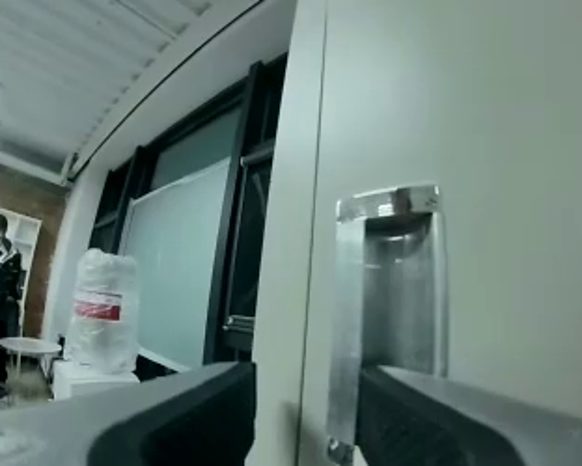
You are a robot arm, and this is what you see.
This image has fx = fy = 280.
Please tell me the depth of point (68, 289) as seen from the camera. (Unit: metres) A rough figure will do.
approximately 2.78 m
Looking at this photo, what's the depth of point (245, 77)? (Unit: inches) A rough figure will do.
approximately 69 in
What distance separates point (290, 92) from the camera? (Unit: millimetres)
approximately 165 mm
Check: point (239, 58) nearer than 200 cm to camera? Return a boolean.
true
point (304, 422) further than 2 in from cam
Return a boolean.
true
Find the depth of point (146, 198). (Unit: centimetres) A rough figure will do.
approximately 239 cm
